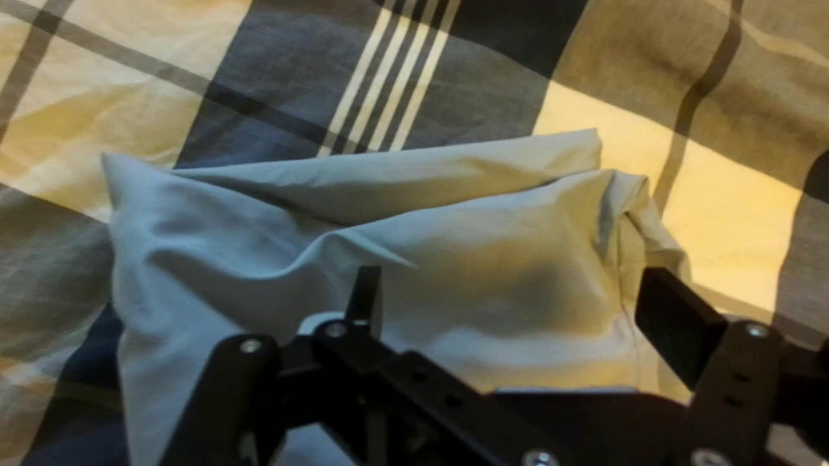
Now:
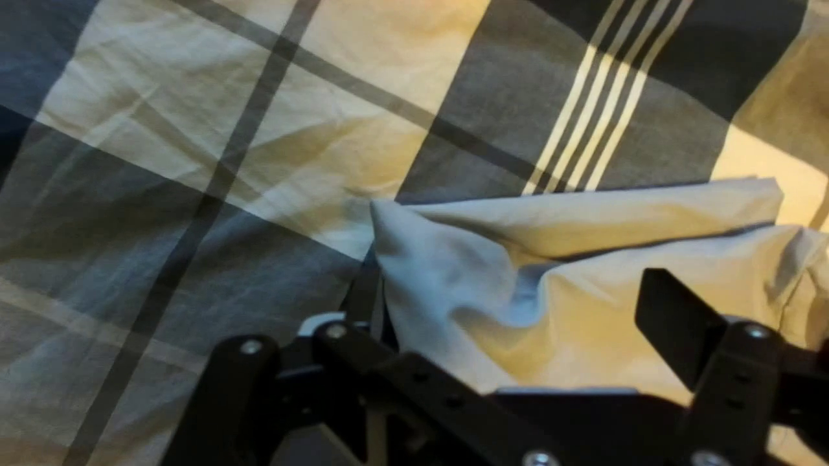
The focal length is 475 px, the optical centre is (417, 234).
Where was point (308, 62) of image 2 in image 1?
[73, 34]
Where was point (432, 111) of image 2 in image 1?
[208, 77]
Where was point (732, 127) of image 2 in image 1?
[553, 82]
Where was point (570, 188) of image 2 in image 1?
[370, 151]
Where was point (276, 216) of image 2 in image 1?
[43, 191]
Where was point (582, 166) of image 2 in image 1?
[383, 128]
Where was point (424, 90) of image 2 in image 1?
[198, 57]
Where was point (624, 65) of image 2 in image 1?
[422, 25]
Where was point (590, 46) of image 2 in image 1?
[384, 9]
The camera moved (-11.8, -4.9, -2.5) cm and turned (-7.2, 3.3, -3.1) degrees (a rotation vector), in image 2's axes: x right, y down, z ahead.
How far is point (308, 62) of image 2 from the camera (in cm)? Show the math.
In image 1: (73, 34)
Lens distortion: small
Corrected for the turn = (73, 34) rotated by (7.2, -3.3, 3.1) degrees = (18, -74)
Parallax in x = 18 - 308 = -290 px
Pixels from centre = 18 - 417 = -399 px
Depth = (focal length * move right - pixels from centre * move ahead) / parallax = (475 * (-11.8) - (-399) * (-2.5)) / (-290) = (-5605 - 997.5) / (-290) = -6602.5 / (-290) = 22.8 cm
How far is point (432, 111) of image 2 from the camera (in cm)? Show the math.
In image 1: (208, 77)
Lens distortion: small
Corrected for the turn = (208, 77) rotated by (7.2, -3.3, 3.1) degrees = (173, -11)
Parallax in x = 173 - 432 = -259 px
Pixels from centre = 173 - 417 = -244 px
Depth = (focal length * move right - pixels from centre * move ahead) / parallax = (475 * (-11.8) - (-244) * (-2.5)) / (-259) = (-5605 - 610) / (-259) = -6215 / (-259) = 24.0 cm
